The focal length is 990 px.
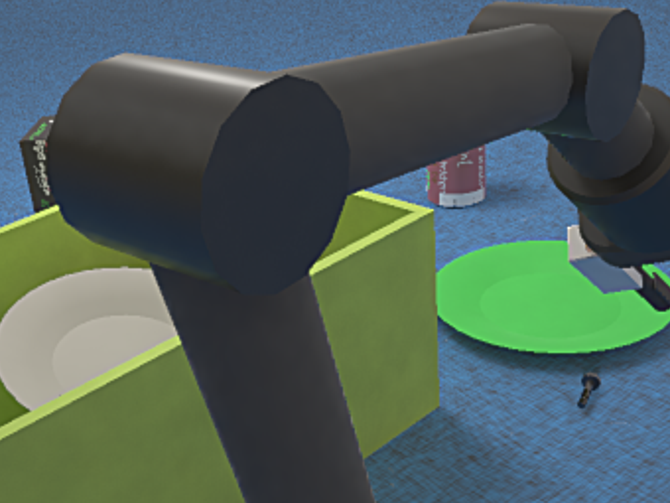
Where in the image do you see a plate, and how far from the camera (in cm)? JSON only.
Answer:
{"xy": [540, 300], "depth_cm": 93.4}

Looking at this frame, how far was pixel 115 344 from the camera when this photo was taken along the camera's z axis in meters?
0.737

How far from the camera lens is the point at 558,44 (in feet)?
1.335

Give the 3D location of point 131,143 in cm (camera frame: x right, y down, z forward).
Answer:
(-4.9, -2.6, 23.5)

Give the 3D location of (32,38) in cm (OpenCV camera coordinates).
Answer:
(-68.9, -48.5, 219.2)

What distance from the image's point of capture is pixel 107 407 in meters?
0.545

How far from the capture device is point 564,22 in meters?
0.418

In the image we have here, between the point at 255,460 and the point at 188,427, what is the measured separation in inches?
12.29

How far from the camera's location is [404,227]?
2.313 feet

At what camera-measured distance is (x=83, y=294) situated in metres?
0.765

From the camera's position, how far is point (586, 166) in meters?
0.480

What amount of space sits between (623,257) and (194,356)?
1.128 ft

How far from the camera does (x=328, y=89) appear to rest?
279mm
